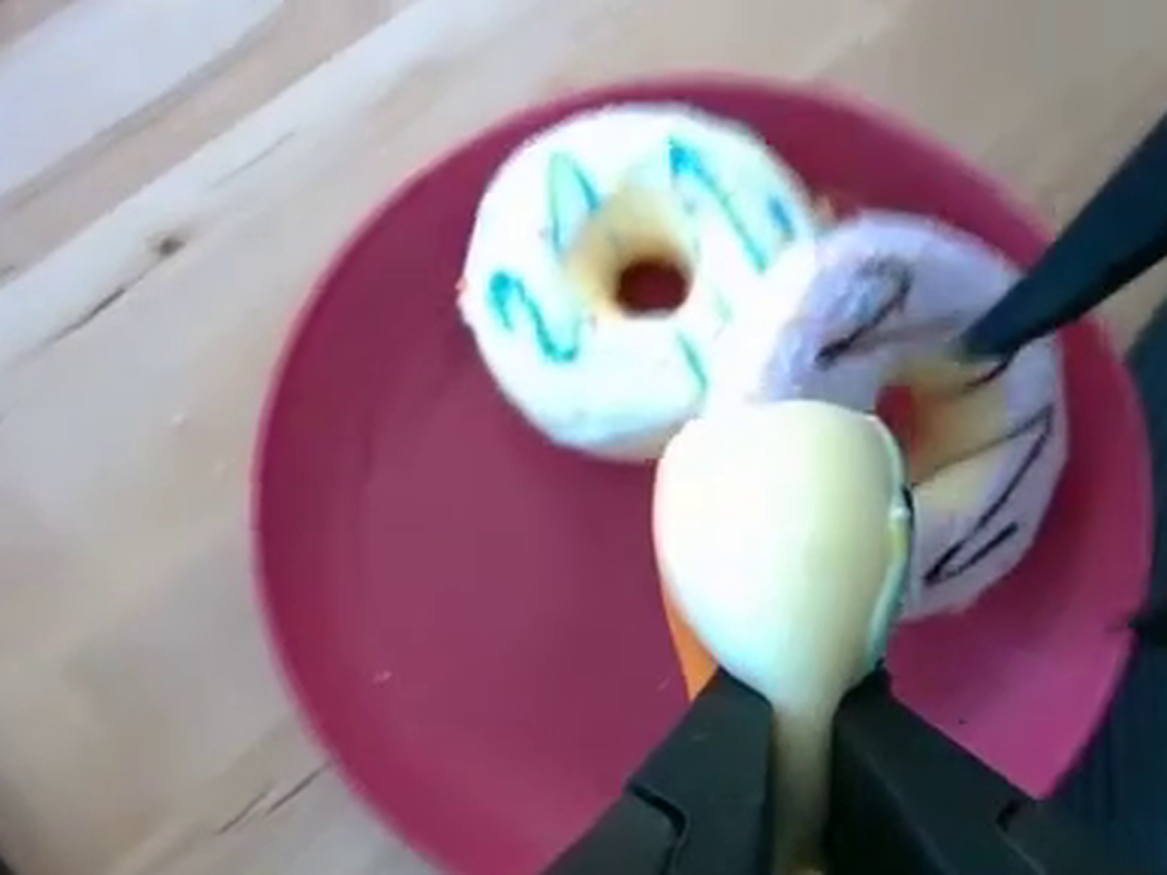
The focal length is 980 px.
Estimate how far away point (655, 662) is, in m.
0.234
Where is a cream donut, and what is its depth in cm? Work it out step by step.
Position in the image: (646, 182)
Edges: (518, 411), (710, 118)
Span in the image = sqrt((710 - 518)**2 + (411 - 118)**2) = 350 px
True span ~ 8.1 cm
Depth = focal length * true span / span in the image = 980 * 8.1 / 350 = 22.7 cm
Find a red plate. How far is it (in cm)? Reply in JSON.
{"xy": [453, 541], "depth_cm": 23.7}
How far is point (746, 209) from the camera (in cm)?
21.1
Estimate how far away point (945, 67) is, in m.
0.274
